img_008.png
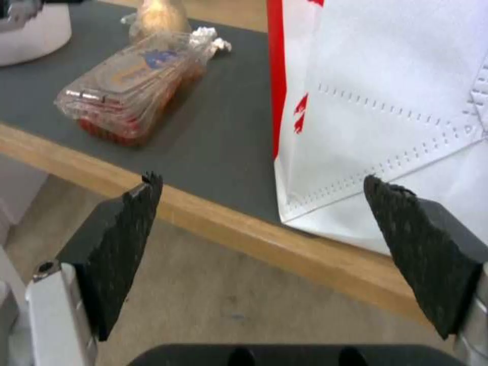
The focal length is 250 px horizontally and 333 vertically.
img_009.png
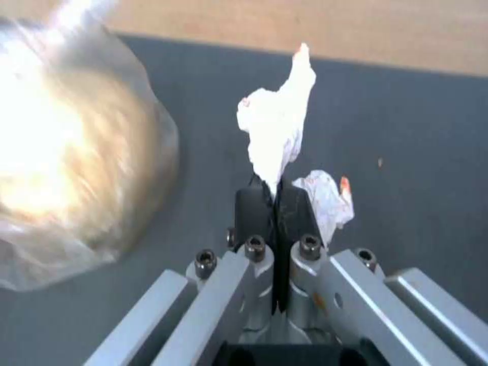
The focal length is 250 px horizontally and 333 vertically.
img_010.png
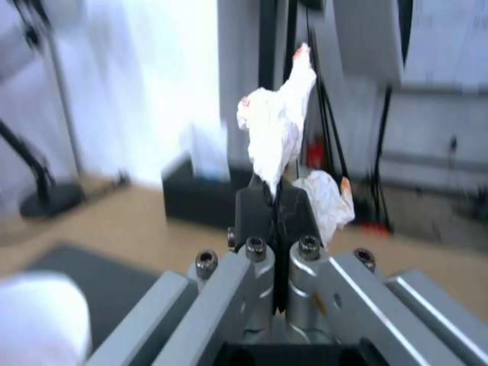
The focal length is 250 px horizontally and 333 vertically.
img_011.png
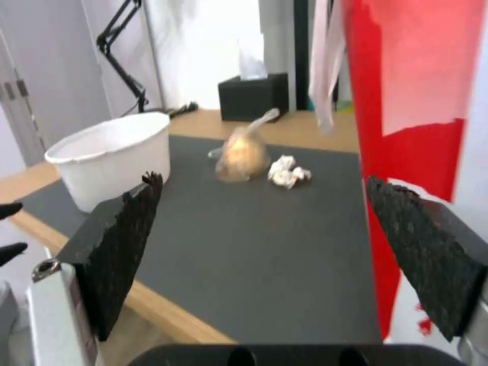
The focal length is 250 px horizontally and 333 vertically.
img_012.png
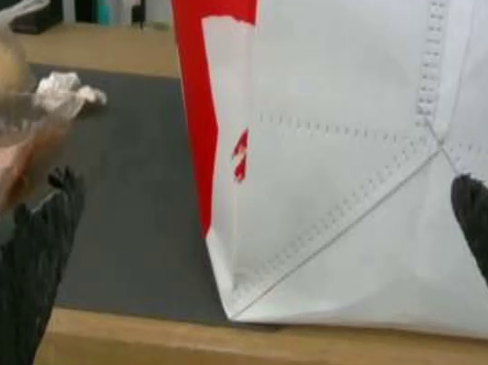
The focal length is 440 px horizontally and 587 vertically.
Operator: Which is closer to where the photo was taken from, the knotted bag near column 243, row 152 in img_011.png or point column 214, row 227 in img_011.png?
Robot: point column 214, row 227 in img_011.png
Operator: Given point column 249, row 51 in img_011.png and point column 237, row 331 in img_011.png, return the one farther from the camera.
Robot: point column 249, row 51 in img_011.png
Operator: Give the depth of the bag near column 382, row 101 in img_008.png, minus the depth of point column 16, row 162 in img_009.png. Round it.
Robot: 5 centimeters
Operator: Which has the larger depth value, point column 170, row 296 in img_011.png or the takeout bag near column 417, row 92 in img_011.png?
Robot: point column 170, row 296 in img_011.png
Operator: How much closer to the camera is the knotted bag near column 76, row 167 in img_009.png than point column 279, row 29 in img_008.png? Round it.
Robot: 8 centimeters
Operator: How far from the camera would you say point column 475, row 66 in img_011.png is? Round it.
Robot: 11 centimeters
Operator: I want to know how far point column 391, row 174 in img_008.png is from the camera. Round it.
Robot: 16 centimeters
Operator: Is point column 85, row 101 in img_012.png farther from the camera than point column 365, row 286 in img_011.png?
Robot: yep
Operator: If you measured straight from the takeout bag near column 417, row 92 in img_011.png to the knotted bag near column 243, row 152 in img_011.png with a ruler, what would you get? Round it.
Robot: 36 centimeters
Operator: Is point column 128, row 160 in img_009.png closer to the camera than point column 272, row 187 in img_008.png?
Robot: yep
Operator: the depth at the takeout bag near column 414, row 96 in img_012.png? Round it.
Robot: 22 centimeters
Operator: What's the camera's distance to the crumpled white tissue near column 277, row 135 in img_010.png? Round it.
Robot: 12 centimeters
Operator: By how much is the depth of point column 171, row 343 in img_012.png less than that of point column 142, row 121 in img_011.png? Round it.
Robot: 33 centimeters
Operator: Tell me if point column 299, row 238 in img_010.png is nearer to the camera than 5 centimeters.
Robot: nope
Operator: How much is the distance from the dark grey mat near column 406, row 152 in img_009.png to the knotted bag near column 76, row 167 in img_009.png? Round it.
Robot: 20 centimeters
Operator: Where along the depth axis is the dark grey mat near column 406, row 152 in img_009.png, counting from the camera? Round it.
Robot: 17 centimeters
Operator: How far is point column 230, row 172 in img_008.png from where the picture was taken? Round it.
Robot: 26 centimeters
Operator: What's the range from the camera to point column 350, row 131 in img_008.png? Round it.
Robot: 17 centimeters
